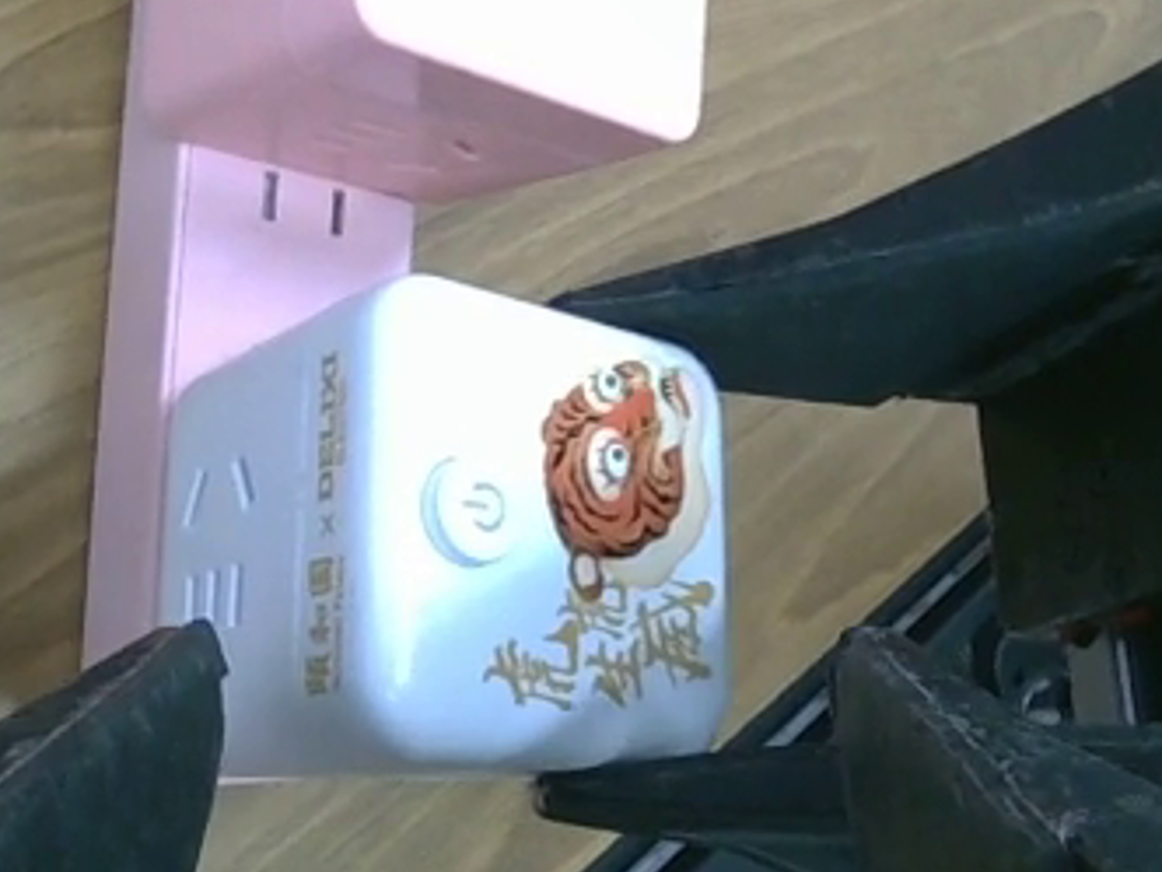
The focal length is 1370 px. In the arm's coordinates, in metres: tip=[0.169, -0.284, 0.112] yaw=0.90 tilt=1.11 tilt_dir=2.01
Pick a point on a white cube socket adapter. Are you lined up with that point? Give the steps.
White cube socket adapter: pixel (449, 548)
Going straight down, the gripper lands at: (494, 653)
Offset right in the image: about -0.005 m
Offset up in the image: about 0.011 m
Image right, in the arm's axes = (cos(yaw), sin(yaw)) = (cos(0.90), sin(0.90)) = (0.622, 0.783)
Image up, in the arm's axes = (-sin(yaw), cos(yaw)) = (-0.783, 0.622)
Move = offset right * image right + offset up * image up = -0.005 * (0.622, 0.783) + 0.011 * (-0.783, 0.622) = (-0.012, 0.003) m
New position = tip + move = (0.169, -0.284) + (-0.012, 0.003) = (0.157, -0.281) m
Length of the move = sqrt((-0.012)^2 + 0.003^2) = 0.012 m
Lined up (within 0.02 m)? 0.012 < 0.02, so yes
